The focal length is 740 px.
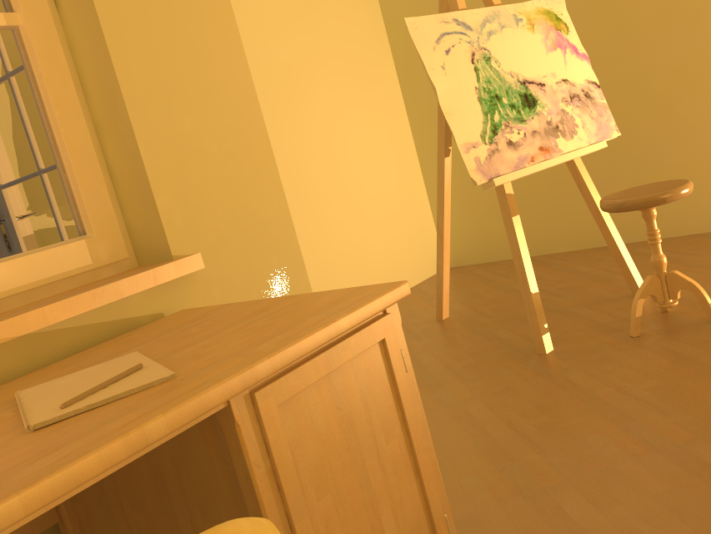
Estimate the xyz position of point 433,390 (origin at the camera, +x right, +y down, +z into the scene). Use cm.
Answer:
(31, 49, 294)

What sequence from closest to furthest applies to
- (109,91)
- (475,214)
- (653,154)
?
(109,91) → (653,154) → (475,214)

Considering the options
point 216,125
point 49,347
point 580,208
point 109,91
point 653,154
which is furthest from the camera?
point 580,208

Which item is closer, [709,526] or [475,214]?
[709,526]

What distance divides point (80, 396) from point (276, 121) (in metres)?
3.33

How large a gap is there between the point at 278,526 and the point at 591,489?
108 centimetres

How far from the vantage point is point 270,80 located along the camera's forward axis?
168 inches

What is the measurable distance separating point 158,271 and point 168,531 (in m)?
0.66

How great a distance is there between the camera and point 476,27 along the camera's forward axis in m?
3.15

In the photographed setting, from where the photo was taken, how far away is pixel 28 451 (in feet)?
3.05

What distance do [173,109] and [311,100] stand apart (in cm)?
270

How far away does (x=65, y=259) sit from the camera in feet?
5.77

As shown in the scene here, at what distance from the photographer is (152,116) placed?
1.85 m

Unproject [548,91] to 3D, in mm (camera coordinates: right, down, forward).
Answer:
(859, -783, 3301)

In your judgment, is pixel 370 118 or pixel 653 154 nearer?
pixel 653 154

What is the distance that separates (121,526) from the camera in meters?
1.37

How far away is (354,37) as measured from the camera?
4.95m

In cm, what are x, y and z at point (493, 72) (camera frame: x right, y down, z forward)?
(59, -82, 314)

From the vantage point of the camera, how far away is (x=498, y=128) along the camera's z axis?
3.06 m

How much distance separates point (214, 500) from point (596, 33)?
406 cm

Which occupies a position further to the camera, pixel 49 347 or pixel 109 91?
pixel 109 91

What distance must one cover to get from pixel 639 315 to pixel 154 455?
2.22 metres

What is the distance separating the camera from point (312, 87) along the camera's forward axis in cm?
455
